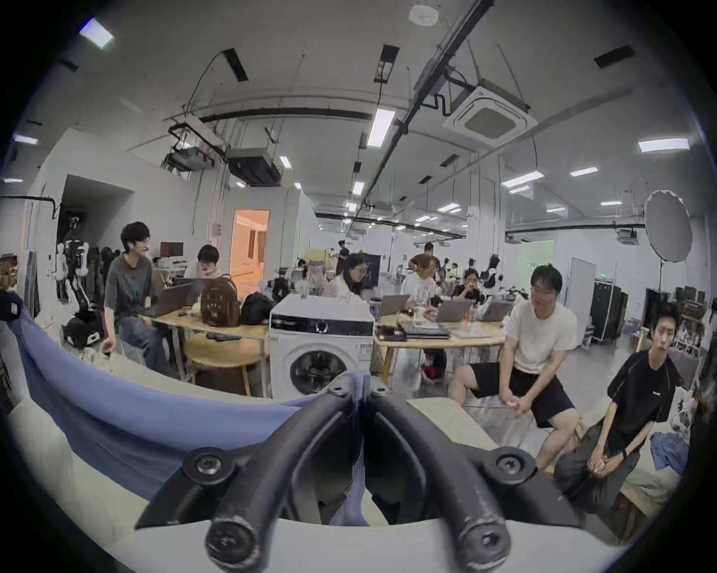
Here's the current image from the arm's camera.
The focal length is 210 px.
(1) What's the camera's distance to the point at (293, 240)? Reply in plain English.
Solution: Its depth is about 19.0 feet.
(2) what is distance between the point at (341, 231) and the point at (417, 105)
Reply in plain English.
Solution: About 18.5 feet, straight-line.
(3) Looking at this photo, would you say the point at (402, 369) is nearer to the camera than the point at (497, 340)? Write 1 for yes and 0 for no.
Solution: 0
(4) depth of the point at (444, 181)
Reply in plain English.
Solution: Roughly 21.1 feet.
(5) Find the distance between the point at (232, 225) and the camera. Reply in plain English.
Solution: I'd estimate 17.3 feet.
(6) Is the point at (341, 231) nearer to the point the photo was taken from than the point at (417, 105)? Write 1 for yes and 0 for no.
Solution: 0
